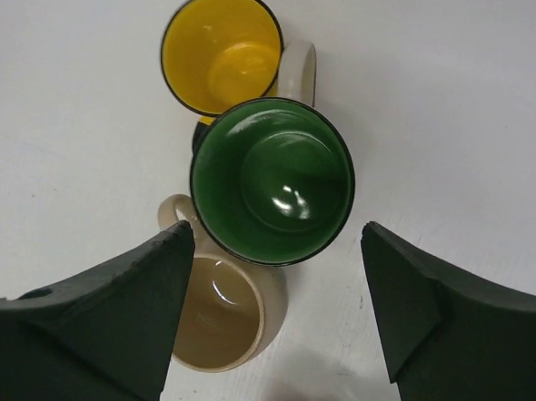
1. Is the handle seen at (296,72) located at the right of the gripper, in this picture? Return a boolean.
True
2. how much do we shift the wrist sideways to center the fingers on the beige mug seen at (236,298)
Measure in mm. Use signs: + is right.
-39
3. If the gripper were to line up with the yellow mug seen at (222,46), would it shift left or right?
left
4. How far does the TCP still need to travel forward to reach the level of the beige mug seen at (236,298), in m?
0.044
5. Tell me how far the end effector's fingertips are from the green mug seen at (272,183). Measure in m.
0.165
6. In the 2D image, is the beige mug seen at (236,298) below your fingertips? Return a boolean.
True
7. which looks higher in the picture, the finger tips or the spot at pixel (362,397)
The finger tips
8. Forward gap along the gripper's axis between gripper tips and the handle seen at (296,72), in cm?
11.9
